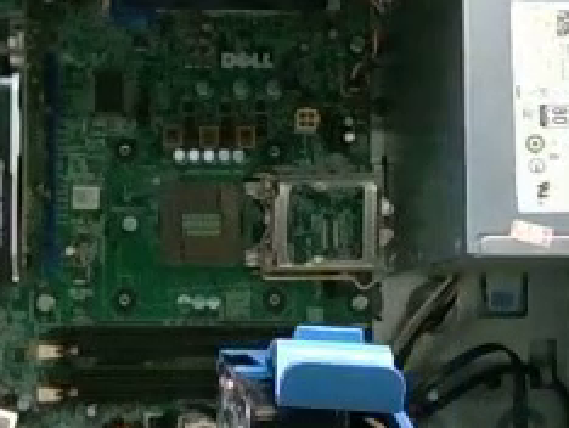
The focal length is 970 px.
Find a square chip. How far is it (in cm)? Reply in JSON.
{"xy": [200, 210], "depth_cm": 48.0}
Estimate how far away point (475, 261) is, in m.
0.364
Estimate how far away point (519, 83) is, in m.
0.351
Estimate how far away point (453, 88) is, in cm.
36.3
